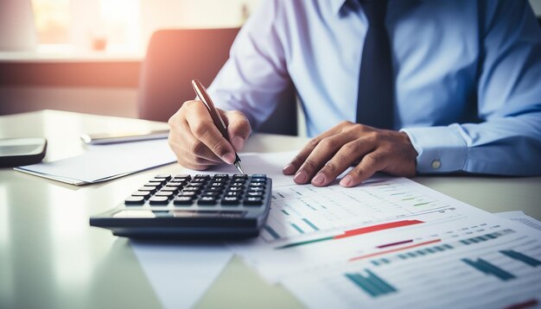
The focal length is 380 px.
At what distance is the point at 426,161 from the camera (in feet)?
1.86

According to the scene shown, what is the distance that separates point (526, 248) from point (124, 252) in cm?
34

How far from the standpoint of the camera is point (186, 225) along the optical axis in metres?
0.32

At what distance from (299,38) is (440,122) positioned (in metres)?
0.40

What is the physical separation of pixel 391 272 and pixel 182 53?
112cm

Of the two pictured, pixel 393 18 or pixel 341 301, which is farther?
pixel 393 18

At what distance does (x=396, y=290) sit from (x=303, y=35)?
2.76ft

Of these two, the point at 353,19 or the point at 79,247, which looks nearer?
the point at 79,247

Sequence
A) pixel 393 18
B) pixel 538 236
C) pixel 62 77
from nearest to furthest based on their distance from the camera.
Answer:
pixel 538 236 → pixel 393 18 → pixel 62 77

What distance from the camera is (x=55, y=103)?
2.22 metres

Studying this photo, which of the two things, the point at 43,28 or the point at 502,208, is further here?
the point at 43,28

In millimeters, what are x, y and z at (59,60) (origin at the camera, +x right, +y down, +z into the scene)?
(-1148, -509, 2074)

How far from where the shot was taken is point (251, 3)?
2029mm

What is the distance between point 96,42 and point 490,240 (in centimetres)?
244

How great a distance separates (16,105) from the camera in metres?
2.24

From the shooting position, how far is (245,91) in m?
1.02

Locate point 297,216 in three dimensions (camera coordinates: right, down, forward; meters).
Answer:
(0.03, 0.06, 0.39)

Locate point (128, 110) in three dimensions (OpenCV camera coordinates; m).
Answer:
(-0.80, -0.25, 2.15)

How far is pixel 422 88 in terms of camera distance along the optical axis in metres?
0.87

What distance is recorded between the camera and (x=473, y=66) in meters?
0.84

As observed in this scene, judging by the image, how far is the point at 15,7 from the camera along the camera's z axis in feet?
7.30

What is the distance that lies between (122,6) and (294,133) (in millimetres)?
1616

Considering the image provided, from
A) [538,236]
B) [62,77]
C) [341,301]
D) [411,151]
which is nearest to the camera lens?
[341,301]
